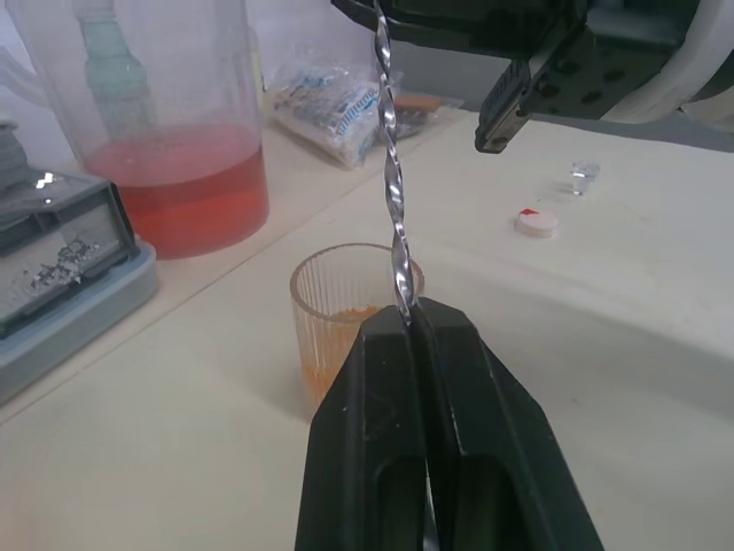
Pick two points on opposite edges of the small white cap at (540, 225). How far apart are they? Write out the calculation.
Actual size ~ 3.8 cm
Opposite edges: (515, 218), (555, 229)
Size in the image = sqrt((555 - 515)**2 + (229 - 218)**2) = 41 px
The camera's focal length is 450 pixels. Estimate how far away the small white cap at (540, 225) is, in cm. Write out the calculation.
Depth = focal length * actual size / size in the image = 450 * 3.8 / 41 = 41.7 cm
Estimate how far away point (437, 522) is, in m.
0.065
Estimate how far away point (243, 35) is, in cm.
37.8
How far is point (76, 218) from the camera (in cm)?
31.8
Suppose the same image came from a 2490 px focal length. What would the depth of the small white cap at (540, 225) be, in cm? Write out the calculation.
Depth = focal length * actual size / size in the image = 2490 * 3.8 / 41 = 230.8 cm
